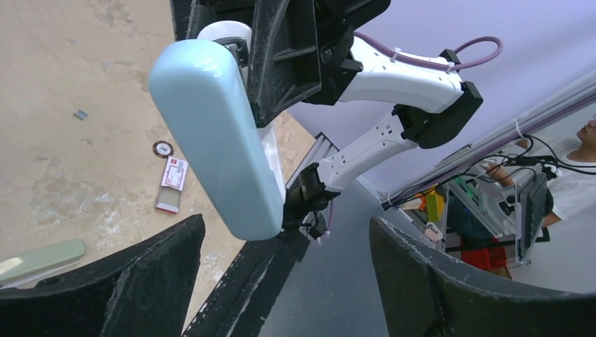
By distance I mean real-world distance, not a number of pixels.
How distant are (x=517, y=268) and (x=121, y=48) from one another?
117.26 inches

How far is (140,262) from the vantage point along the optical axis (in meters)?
0.087

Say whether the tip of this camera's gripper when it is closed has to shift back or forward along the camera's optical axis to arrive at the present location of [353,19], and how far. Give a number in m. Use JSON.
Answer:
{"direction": "forward", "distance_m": 0.121}

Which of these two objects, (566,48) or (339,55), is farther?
(566,48)

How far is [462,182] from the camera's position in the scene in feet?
4.475

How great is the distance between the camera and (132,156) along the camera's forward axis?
555 millimetres

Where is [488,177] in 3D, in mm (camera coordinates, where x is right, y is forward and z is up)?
(526, 847, -17)

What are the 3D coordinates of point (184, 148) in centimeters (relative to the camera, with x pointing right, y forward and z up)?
(-4.4, 11.1, 0.8)

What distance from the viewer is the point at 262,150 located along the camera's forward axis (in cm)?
13.3

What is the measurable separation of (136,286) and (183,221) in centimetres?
4.5

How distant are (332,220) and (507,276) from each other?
2.440 m

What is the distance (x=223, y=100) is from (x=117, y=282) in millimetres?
61

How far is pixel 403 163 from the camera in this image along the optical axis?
88.0cm

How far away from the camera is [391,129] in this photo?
50.6 cm

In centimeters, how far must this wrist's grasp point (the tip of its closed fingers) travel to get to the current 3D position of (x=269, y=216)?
0.9

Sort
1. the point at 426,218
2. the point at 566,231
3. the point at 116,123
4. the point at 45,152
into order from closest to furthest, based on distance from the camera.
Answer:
the point at 45,152 → the point at 116,123 → the point at 426,218 → the point at 566,231

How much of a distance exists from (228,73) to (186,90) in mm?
14

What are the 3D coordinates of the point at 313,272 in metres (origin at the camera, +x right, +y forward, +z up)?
(0.025, 0.670, -0.226)

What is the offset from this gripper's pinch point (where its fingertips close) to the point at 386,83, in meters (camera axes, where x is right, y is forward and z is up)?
(0.107, 0.204, 0.127)

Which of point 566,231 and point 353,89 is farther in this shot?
point 566,231

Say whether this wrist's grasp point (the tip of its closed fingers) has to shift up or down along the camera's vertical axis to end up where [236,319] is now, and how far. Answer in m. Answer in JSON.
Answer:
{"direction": "down", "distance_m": 0.233}

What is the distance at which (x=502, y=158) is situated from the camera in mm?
826

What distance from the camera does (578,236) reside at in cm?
193.1

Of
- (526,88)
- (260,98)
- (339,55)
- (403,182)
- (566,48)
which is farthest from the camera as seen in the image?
(403,182)

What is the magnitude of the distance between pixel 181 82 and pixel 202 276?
0.506m

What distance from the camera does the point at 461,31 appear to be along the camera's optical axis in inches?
26.09

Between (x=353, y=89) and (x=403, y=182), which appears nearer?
(x=353, y=89)
